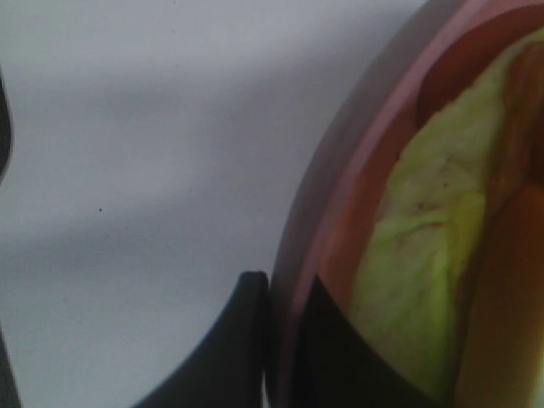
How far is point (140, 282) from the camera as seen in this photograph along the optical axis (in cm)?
26.0

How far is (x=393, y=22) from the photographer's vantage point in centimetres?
25.4

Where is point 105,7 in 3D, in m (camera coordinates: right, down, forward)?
(-0.070, -0.083, 0.206)

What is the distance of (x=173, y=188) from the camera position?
24.8 cm

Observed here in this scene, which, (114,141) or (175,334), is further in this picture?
(175,334)

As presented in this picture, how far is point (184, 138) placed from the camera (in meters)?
0.240

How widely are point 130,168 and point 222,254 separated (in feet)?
0.230

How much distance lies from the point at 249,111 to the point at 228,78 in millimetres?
20

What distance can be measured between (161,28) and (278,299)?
0.515 feet

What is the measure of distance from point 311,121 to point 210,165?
0.058 m

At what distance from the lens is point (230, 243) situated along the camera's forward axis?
272 mm

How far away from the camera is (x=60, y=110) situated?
0.710 feet

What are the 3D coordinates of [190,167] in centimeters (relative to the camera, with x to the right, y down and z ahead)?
(-4.1, -1.8, 24.7)

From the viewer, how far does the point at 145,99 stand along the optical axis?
0.226m

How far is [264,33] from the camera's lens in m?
0.232

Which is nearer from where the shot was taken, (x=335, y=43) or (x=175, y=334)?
(x=335, y=43)

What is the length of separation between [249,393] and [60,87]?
182 mm

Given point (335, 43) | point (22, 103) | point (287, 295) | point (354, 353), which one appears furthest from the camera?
point (335, 43)

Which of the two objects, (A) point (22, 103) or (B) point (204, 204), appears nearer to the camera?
(A) point (22, 103)

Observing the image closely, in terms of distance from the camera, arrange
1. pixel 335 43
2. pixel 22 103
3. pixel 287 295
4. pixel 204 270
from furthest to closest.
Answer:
pixel 204 270
pixel 335 43
pixel 22 103
pixel 287 295

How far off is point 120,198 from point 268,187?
76 millimetres

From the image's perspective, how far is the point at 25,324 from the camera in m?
0.249

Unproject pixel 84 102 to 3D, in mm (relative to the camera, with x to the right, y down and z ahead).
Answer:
(-83, -45, 218)
